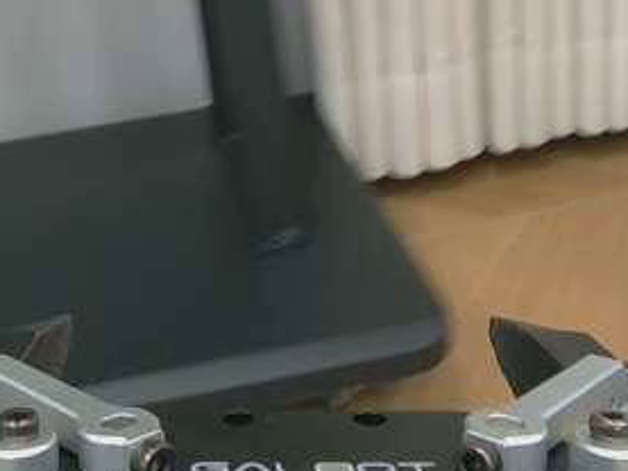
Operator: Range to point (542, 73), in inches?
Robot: Roughly 33.7 in.
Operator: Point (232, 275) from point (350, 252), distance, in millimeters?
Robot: Roughly 85 mm.
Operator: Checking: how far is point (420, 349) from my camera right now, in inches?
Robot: Roughly 21.9 in.
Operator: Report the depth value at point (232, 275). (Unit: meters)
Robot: Roughly 0.624 m.
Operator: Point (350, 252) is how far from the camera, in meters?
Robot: Roughly 0.637 m.
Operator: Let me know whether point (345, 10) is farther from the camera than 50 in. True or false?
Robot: False.
